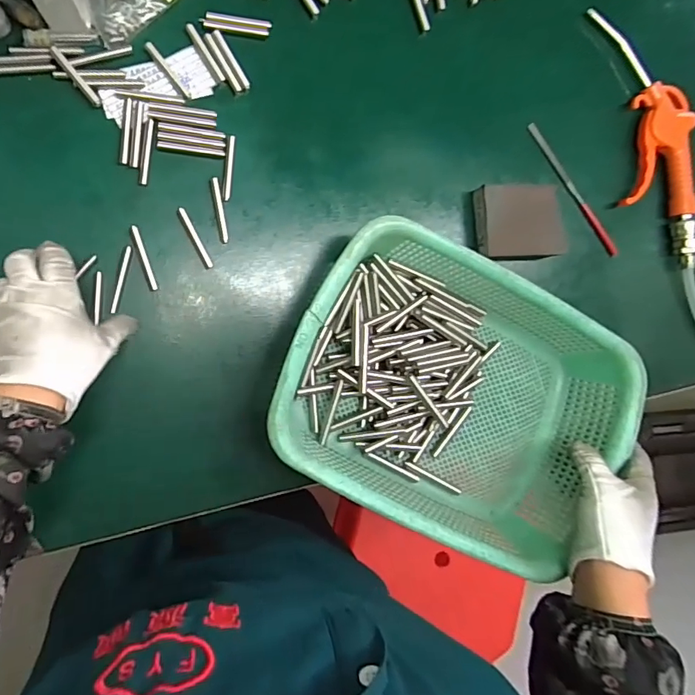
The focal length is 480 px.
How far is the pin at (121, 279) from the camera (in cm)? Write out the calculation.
Endpoints: (130, 245), (113, 314)
True size: about 6.1 cm
Size in pixels = sqrt((130 - 113)^2 + (314 - 245)^2) = 71 px
Depth = focal length * true size / size in pixels = 480 * 6.1 / 71 = 41.2 cm
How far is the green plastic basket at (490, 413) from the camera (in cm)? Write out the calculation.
Endpoints: (302, 315), (619, 473)
True size: about 30.5 cm
Size in pixels = sqrt((619 - 302)^2 + (473 - 315)^2) = 354 px
Depth = focal length * true size / size in pixels = 480 * 30.5 / 354 = 41.4 cm
